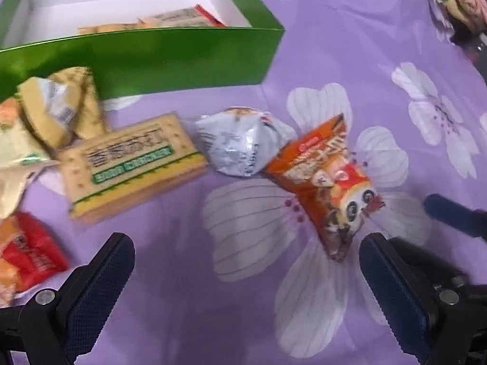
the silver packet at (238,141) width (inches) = 2.1
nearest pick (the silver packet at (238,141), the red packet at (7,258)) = red packet
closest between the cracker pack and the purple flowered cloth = cracker pack
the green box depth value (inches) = 8.6
